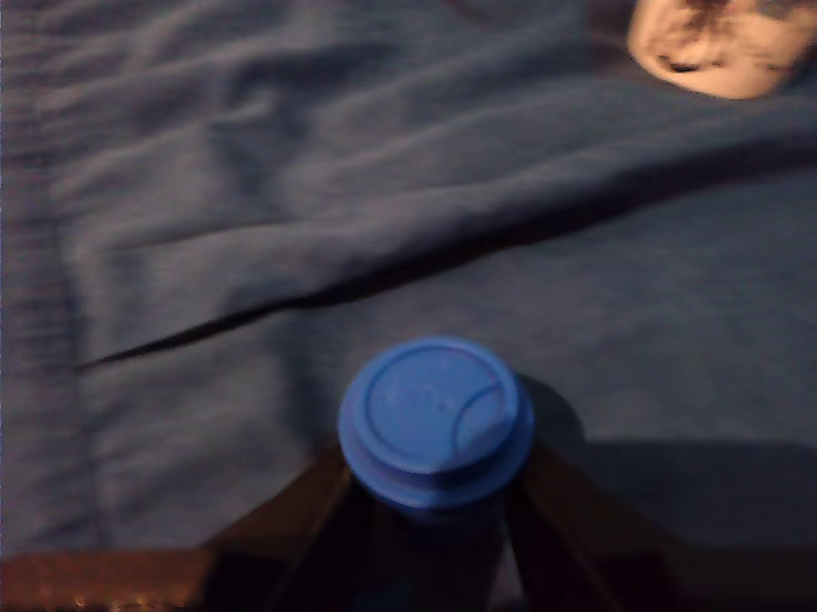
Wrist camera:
Does the blue coffee capsule fit in 7 centimeters of space side to side? Write 1 for yes and 0 for no.
Answer: 1
quick check: the wrinkled blue cloth or the blue coffee capsule closer to cam?
Answer: The blue coffee capsule
Depth of the cup from the viewer, in cm?
Answer: Roughly 23.4 centimeters
